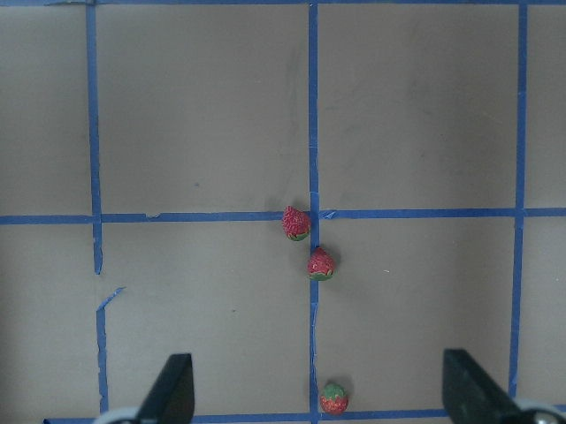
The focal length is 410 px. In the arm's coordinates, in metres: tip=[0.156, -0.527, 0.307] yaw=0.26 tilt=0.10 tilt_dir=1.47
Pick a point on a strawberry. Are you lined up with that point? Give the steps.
Strawberry: pixel (295, 223)
Where the gripper would land: (288, 262)
Offset right in the image ≈ 0.007 m
Offset up in the image ≈ 0.047 m
Image right, in the arm's axes = (cos(yaw), sin(yaw)) = (cos(0.26), sin(0.26)) = (0.966, 0.257)
Image up, in the arm's axes = (-sin(yaw), cos(yaw)) = (-0.257, 0.966)
Move = offset right × image right + offset up × image up = 0.007 × (0.966, 0.257) + 0.047 × (-0.257, 0.966) = (-0.005, 0.047) m
Goal = tip + move = (0.156, -0.527) + (-0.005, 0.047) = (0.151, -0.480) m
Distance to move = √((-0.005)² + 0.047²) = 0.047 m
Lined up (within 0.02 m)? 0.047 ≥ 0.02, so no
